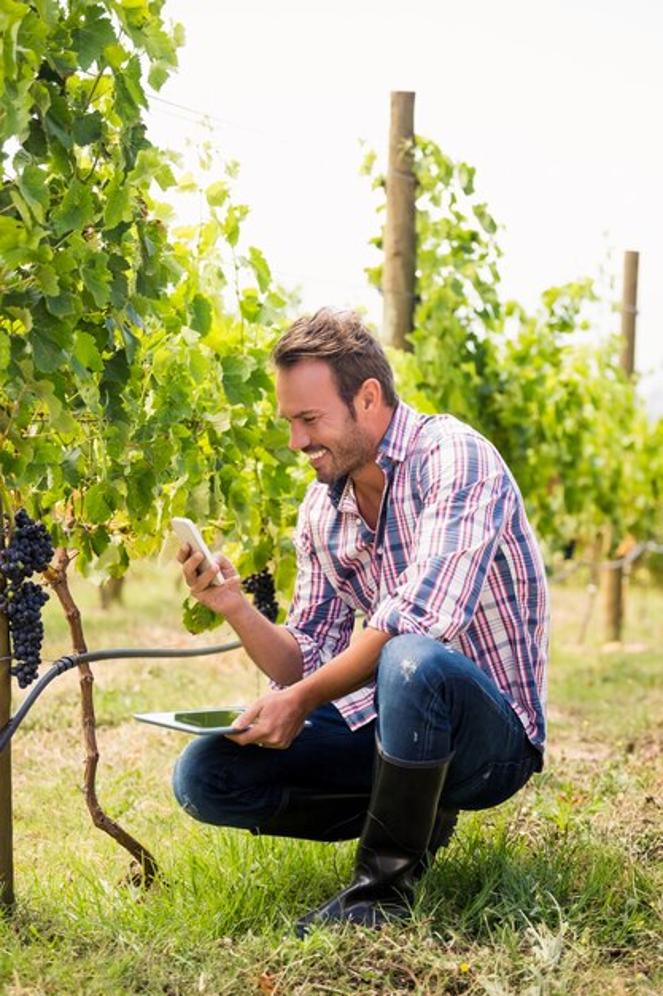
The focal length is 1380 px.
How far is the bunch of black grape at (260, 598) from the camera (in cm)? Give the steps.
Edge pixels: (252, 573), (276, 621)
True size ~ 16.5 cm
Size in the image = sqrt((276 - 252)**2 + (621 - 573)**2) = 54 px
Distance = focal length * true size / size in the image = 1380 * 16.5 / 54 = 421.7 cm
